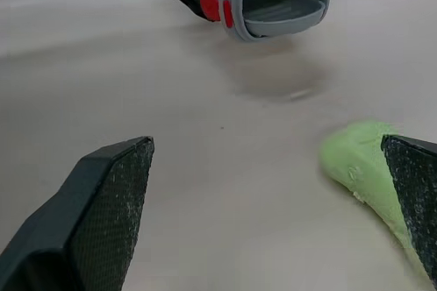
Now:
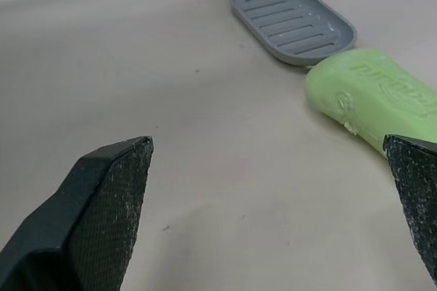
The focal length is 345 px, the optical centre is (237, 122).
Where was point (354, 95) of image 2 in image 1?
[363, 169]
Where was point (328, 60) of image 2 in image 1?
[341, 132]
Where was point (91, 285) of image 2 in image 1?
on the gripper
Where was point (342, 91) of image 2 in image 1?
[352, 164]
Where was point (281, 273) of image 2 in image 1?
out of view
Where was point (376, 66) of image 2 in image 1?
hidden
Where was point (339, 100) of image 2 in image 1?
[349, 171]
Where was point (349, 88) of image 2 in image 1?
[359, 162]
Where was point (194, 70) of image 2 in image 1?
[218, 127]
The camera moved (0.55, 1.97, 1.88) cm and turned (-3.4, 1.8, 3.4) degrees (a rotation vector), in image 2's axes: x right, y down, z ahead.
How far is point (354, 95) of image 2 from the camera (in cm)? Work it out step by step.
Match in image 1: (363, 169)
Lens distortion: small
Corrected for the turn = (363, 169) rotated by (3.4, -1.8, -3.4) degrees = (352, 141)
Parallax in y = 141 − 95 = 46 px
Pixels from centre = 141 − 122 = 19 px
Depth = (focal length × move down − pixels from centre × move ahead) ÷ parallax = (345 × 1.97 − 19 × 1.88) ÷ 46 = (679.65 − 35.72) ÷ 46 = 643.93 ÷ 46 = 14.0 cm
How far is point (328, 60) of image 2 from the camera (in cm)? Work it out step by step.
Match in image 1: (341, 132)
Lens distortion: small
Corrected for the turn = (341, 132) rotated by (3.4, -1.8, -3.4) degrees = (329, 106)
Parallax in y = 106 − 60 = 46 px
Pixels from centre = 106 − 122 = -16 px
Depth = (focal length × move down − pixels from centre × move ahead) ÷ parallax = (345 × 1.97 − (-16) × 1.88) ÷ 46 = (679.65 − (-30.08)) ÷ 46 = 709.73 ÷ 46 = 15.4 cm
